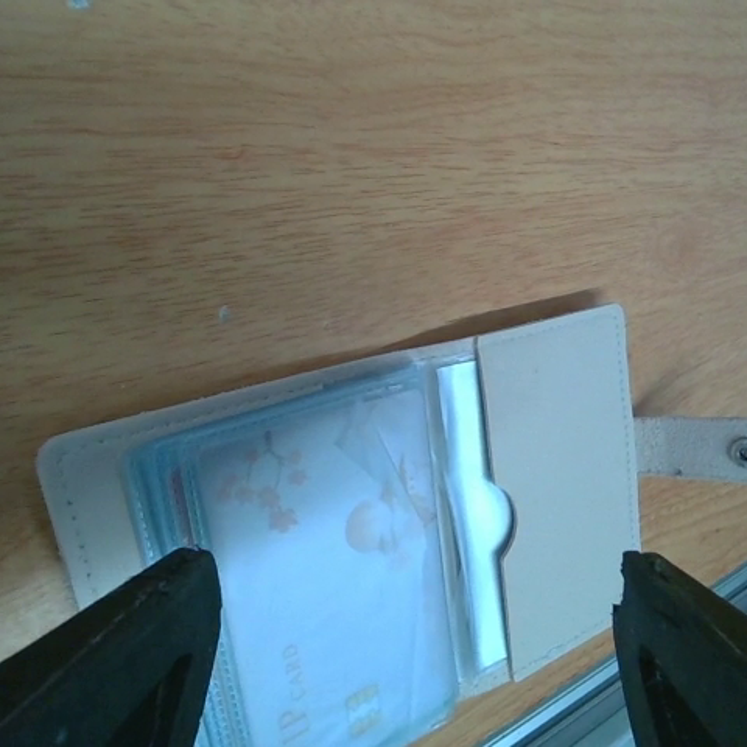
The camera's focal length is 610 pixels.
Find: distance between gripper tips and the card holder at (414,517). (Unit: inches)
I estimate 2.0 inches.
